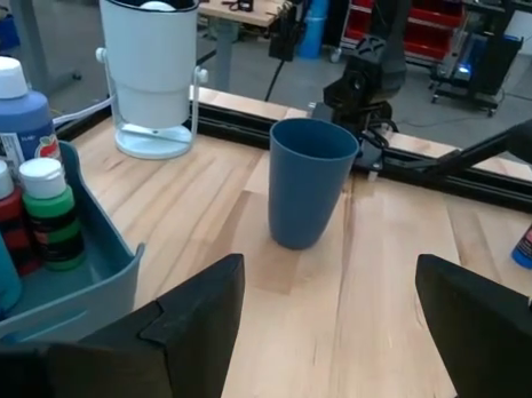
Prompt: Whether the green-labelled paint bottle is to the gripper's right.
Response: No.

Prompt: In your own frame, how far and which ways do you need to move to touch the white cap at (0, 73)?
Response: 22.3 centimetres left, then 5.7 centimetres up, then 18.0 centimetres forward.

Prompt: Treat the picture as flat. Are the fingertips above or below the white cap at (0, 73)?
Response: Below.

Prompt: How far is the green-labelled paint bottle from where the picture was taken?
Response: 28.3 centimetres.

